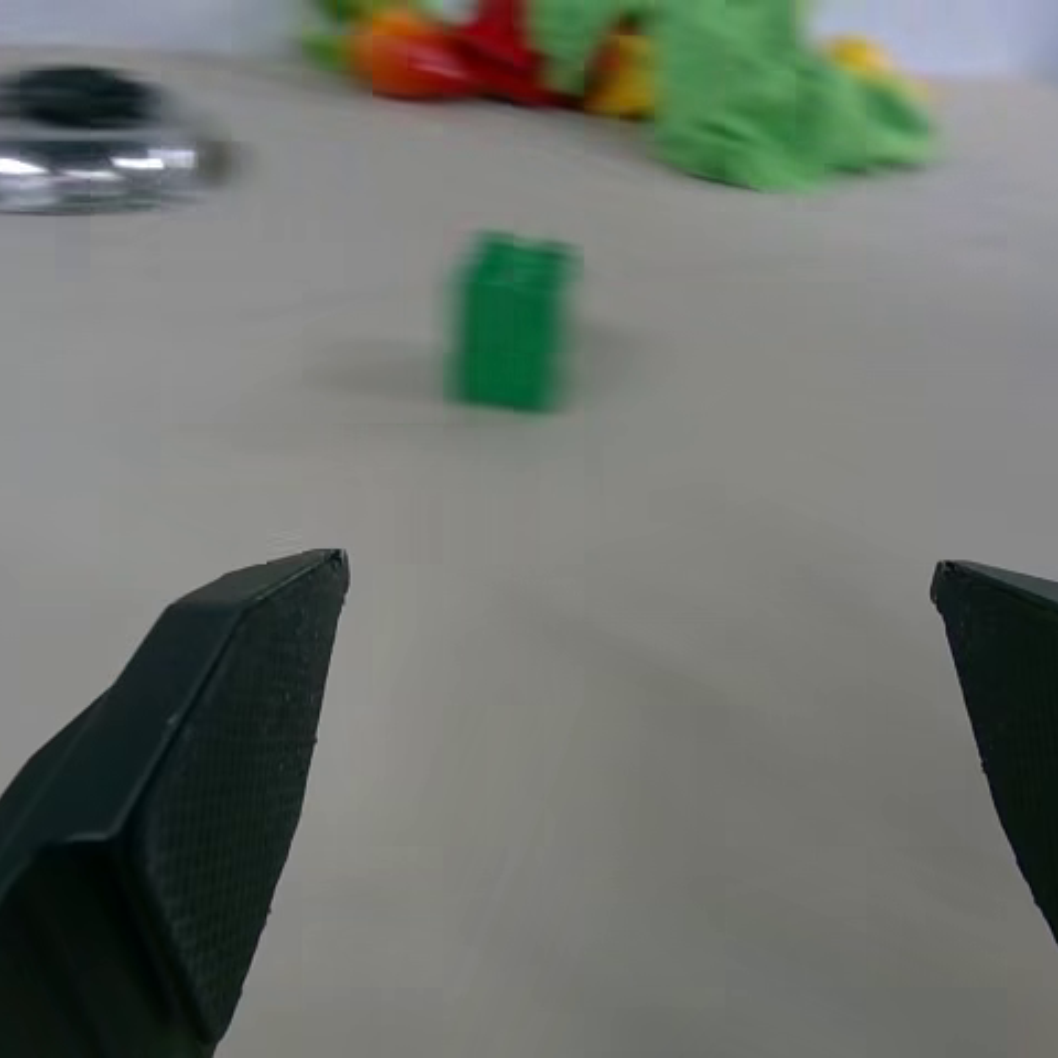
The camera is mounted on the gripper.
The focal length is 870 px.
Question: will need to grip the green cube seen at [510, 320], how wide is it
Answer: 33 mm

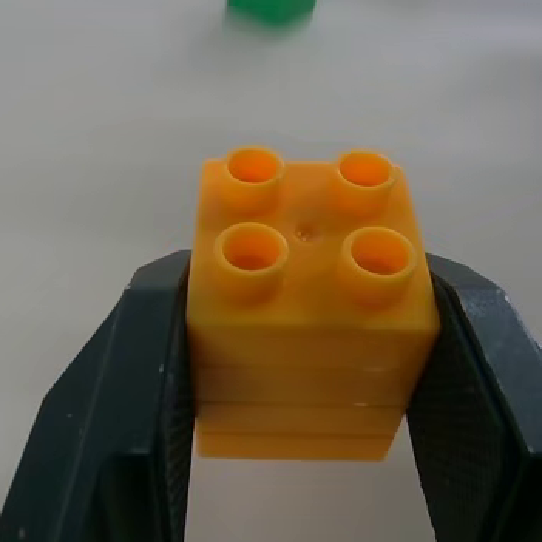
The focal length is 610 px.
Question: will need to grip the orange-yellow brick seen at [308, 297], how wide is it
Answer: 31 mm

